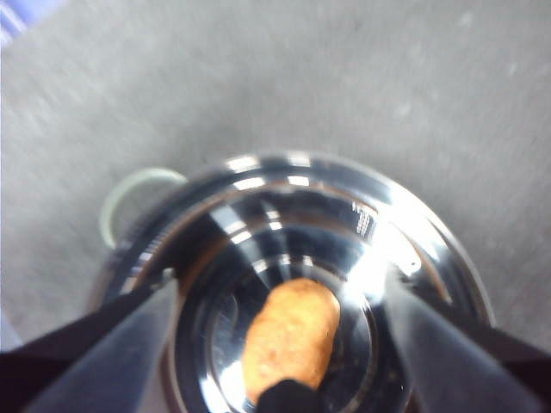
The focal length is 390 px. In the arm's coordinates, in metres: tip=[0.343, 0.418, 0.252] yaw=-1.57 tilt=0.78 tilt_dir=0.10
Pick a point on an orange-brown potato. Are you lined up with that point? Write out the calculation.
Orange-brown potato: at (292, 341)
Spot straight below the gripper: (299, 326)
Error right in the picture ≈ -0.005 m
Error up in the picture ≈ -0.010 m
Picture right, in the arm's axes = (cos(yaw), sin(yaw)) = (cos(-1.57), sin(-1.57)) = (0.001, -1.000)
Picture up, in the arm's axes = (-sin(yaw), cos(yaw)) = (1.000, 0.001)
Move = error right × picture right + error up × picture up = -0.005 × (0.001, -1.000) + (-0.010) × (1.000, 0.001) = (-0.010, 0.005) m
New position = tip + move = (0.343, 0.418) + (-0.010, 0.005) = (0.333, 0.423) m
Distance to move = √((-0.010)² + 0.005²) = 0.011 m
Lined up (within 0.02 m)? 0.011 < 0.02, so yes
